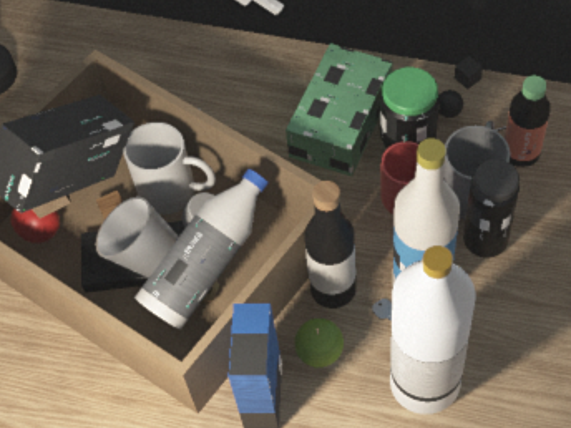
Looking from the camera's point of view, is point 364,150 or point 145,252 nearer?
point 145,252

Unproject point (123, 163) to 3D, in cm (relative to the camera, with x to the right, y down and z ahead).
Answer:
(-22.3, -7.0, 152.2)

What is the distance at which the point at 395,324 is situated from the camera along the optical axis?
1145 mm

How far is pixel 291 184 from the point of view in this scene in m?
1.380

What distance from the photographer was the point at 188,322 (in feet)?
4.541

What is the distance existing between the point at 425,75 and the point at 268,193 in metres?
0.265

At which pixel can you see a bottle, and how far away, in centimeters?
(528, 123), 139.0 centimeters

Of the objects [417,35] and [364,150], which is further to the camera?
[417,35]

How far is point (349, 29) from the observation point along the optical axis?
75.89 inches

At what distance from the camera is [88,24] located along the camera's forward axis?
1667 mm

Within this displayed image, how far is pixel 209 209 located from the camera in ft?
4.298

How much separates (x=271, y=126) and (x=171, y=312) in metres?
0.364

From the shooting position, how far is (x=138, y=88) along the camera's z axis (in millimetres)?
1457

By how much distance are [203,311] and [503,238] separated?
398 mm

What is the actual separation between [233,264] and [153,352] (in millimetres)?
223

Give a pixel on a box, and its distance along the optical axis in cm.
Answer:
(337, 110), 146.7 cm

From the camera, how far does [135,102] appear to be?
4.912 feet

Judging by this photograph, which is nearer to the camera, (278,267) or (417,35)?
(278,267)

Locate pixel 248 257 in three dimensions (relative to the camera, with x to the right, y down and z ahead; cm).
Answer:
(-4.9, 5.8, 142.8)
